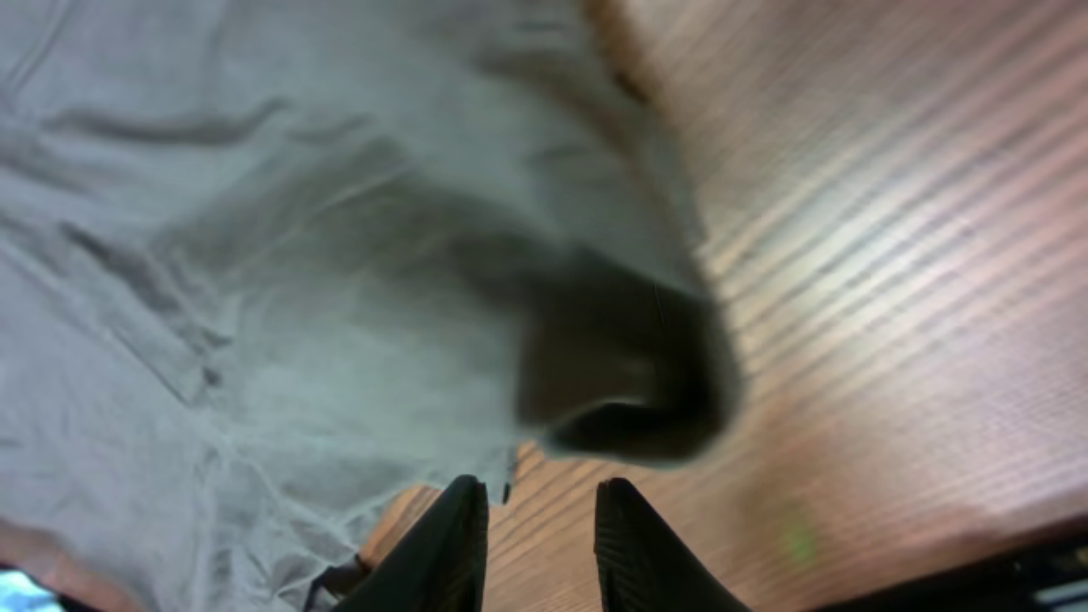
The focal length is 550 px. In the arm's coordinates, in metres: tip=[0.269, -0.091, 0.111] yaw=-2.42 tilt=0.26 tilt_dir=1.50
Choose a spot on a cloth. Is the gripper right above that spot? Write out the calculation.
Cloth: at (349, 274)
Spot straight below the gripper: (604, 211)
Gap right in the picture ≈ -0.103 m
Gap up in the picture ≈ -0.036 m
Picture right, in the arm's axes = (cos(yaw), sin(yaw)) = (cos(-2.42), sin(-2.42)) = (-0.751, -0.661)
Picture up, in the arm's axes = (-sin(yaw), cos(yaw)) = (0.661, -0.751)
Move = gap right · picture right + gap up · picture up = -0.103 · (-0.751, -0.661) + (-0.036) · (0.661, -0.751) = (0.054, 0.095) m
Target = tip + move = (0.269, -0.091) + (0.054, 0.095) = (0.323, 0.004) m
Length of the move = √(0.054² + 0.095²) = 0.109 m
Lined up (within 0.02 m)? 0.109 ≥ 0.02, so no
